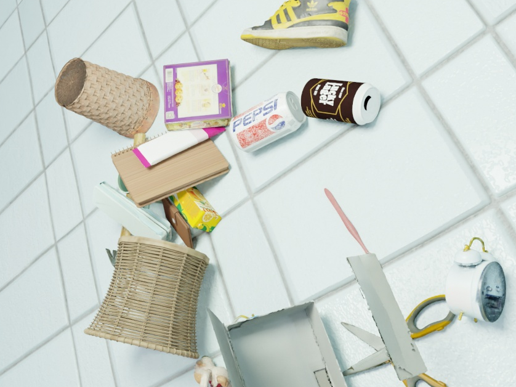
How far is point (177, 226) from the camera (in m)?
1.208
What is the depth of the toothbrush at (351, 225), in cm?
96.3
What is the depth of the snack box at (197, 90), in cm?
121.9
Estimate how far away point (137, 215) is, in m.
1.213
